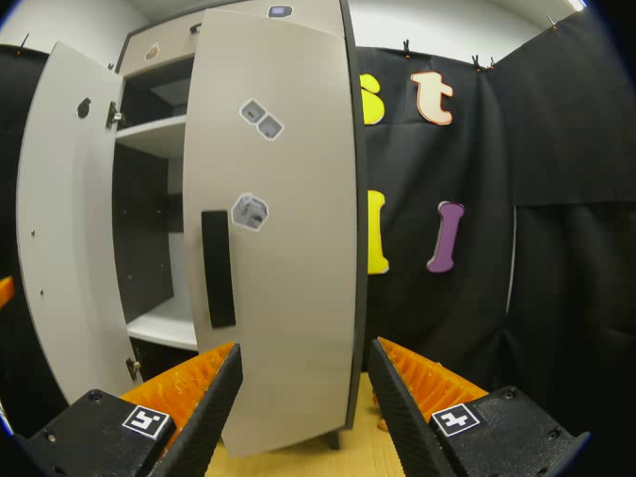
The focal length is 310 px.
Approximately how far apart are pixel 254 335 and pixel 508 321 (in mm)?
1170

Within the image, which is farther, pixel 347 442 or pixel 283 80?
pixel 347 442

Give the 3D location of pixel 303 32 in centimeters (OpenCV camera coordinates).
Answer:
(-1.6, -37.9, 36.9)

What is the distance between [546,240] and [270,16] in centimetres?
116.8

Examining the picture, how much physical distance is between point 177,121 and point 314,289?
1.321ft

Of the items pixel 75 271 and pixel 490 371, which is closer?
pixel 75 271

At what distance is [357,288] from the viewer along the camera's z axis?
1.440 ft

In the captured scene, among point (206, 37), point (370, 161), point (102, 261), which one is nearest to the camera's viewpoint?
point (206, 37)

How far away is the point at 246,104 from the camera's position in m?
0.353

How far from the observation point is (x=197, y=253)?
0.352m

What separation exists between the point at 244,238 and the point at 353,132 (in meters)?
0.234

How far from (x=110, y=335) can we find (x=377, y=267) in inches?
31.20

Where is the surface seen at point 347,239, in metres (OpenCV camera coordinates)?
(0.042, 0.002, 0.425)

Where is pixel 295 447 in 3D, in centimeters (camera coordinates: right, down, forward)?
(-4.1, 56.0, 52.9)

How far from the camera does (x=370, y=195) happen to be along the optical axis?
3.042 feet

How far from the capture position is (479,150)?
0.968 meters

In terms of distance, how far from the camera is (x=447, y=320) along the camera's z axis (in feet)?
3.401

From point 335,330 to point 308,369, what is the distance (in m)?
0.089

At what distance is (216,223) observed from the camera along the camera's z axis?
342mm

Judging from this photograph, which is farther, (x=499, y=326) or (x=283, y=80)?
(x=499, y=326)

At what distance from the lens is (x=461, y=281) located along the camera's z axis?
1020 mm

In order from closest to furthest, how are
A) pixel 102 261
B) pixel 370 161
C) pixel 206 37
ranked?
pixel 206 37, pixel 102 261, pixel 370 161

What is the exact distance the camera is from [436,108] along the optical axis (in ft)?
3.023
